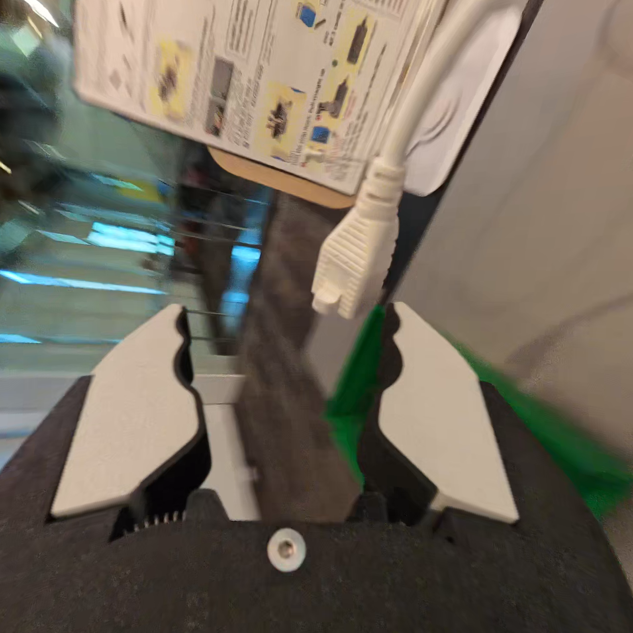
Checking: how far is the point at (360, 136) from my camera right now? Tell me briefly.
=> In camera coordinates, the point at (360, 136) has a depth of 0.428m.
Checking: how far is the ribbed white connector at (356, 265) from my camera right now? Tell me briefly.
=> In camera coordinates, the ribbed white connector at (356, 265) has a depth of 0.129m.
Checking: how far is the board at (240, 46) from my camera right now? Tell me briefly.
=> In camera coordinates, the board at (240, 46) has a depth of 0.377m.
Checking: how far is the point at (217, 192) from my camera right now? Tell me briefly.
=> In camera coordinates, the point at (217, 192) has a depth of 4.205m.
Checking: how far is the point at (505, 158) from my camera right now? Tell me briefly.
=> In camera coordinates, the point at (505, 158) has a depth of 0.436m.
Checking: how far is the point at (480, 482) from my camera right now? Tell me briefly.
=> In camera coordinates, the point at (480, 482) has a depth of 0.065m.
